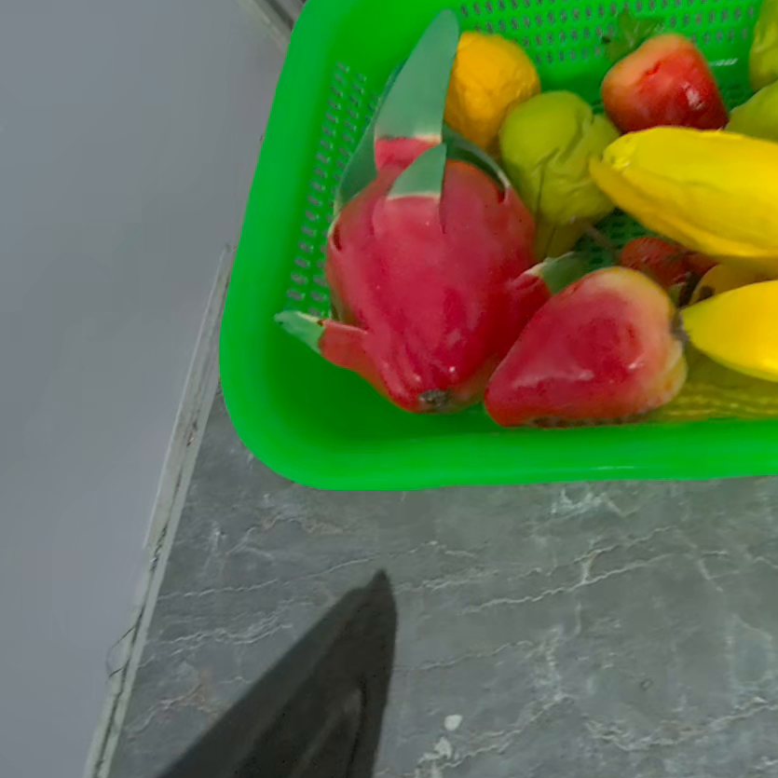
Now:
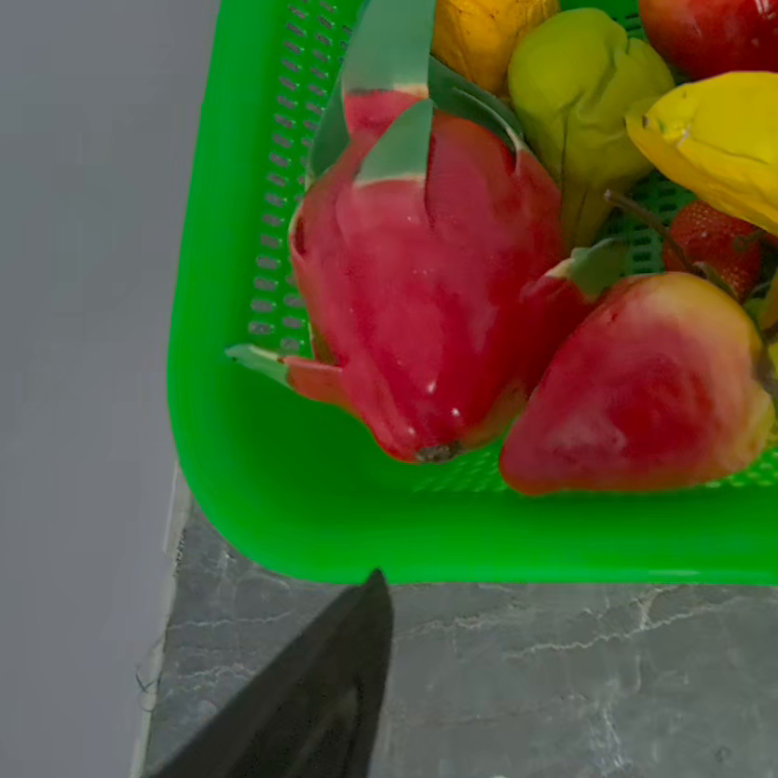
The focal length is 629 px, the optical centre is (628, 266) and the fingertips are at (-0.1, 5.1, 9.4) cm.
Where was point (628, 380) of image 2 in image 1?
[582, 331]
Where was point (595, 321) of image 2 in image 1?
[561, 294]
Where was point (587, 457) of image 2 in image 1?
[550, 388]
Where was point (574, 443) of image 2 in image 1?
[541, 377]
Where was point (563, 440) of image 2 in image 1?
[533, 376]
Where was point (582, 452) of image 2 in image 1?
[547, 384]
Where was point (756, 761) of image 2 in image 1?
[672, 689]
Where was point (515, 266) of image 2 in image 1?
[501, 266]
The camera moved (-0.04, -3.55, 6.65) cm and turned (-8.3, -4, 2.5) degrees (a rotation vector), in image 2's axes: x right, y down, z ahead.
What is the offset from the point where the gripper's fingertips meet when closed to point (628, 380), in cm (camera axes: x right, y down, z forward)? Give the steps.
In image 1: (582, 331)
Lens distortion: small
Corrected for the turn = (582, 331) rotated by (8.3, 4, -2.5) degrees = (627, 241)
Shift in y = 241 − 380 = -139 px
Pixels from centre = 241 − 266 = -25 px
Depth = (focal length × move down − pixels from centre × move ahead) / shift = (629 × (-3.55) − (-25) × 6.65) / (-139) = (-2232.95 − (-166.25)) / (-139) = -2066.7 / (-139) = 14.9 cm
Right of the camera ≈ 0.0 cm
Down from the camera ≈ 2.5 cm
From the fingertips = (right, down, depth) − fingertips = (0.0, 2.5, 14.9) − (-0.1, 5.1, 9.4) = (0.1, -2.6, 5.5) cm
Is that point where the fingertips would close? no
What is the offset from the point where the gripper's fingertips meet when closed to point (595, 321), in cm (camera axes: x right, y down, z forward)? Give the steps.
In image 1: (561, 294)
Lens distortion: small
Corrected for the turn = (561, 294) rotated by (8.3, 4, -2.5) degrees = (604, 205)
Shift in y = 205 − 321 = -116 px
Pixels from centre = 205 − 266 = -61 px
Depth = (focal length × move down − pixels from centre × move ahead) / shift = (629 × (-3.55) − (-61) × 6.65) / (-116) = (-2232.95 − (-405.65)) / (-116) = -1827.3 / (-116) = 15.8 cm
Right of the camera = (x − centre x) × depth / focal length = (595 − 628) × 15.8 / 629 = -0.8 cm
Down from the camera = (y − centre y) × depth / focal length = (321 − 266) × 15.8 / 629 = 1.4 cm
From the fingertips = (right, down, depth) − fingertips = (-0.8, 1.4, 15.8) − (-0.1, 5.1, 9.4) = (-0.7, -3.7, 6.4) cm
Is that point where the fingertips would close? no
